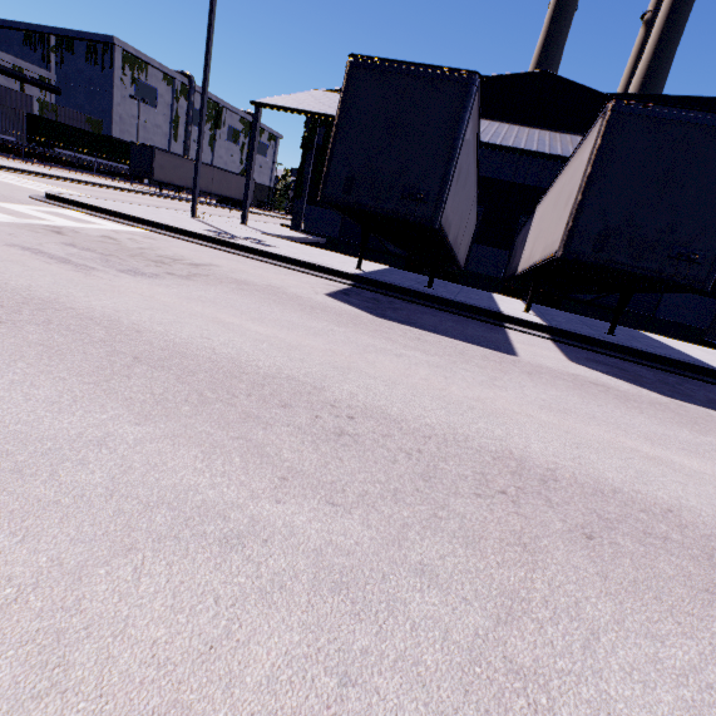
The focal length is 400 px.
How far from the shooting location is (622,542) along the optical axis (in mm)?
2534

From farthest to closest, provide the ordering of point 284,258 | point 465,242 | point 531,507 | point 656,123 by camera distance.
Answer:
point 465,242
point 284,258
point 656,123
point 531,507

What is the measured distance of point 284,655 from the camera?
58.1 inches

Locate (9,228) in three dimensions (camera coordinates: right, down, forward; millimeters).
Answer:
(-6548, -2436, 7673)

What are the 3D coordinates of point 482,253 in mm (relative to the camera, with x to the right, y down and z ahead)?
(7031, -5895, 22423)

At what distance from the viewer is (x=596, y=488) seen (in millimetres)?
3117

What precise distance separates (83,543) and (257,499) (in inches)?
30.5

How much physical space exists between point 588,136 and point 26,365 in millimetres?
9926

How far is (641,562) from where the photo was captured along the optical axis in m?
2.39

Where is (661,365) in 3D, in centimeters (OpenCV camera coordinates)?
(687, 16, 891)

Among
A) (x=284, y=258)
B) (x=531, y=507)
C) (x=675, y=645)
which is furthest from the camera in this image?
(x=284, y=258)

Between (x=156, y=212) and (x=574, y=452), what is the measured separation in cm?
1647

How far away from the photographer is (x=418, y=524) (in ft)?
7.50

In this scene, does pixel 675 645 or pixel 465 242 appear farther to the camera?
pixel 465 242

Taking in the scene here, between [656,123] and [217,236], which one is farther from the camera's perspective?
[217,236]

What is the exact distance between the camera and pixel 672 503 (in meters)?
3.15

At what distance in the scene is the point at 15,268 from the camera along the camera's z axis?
17.4ft

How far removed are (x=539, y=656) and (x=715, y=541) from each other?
206cm

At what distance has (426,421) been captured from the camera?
3602mm

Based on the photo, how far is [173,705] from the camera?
4.17ft

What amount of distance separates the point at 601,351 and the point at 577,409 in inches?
198

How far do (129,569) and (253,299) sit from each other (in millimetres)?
5354

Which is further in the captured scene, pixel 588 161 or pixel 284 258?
pixel 284 258
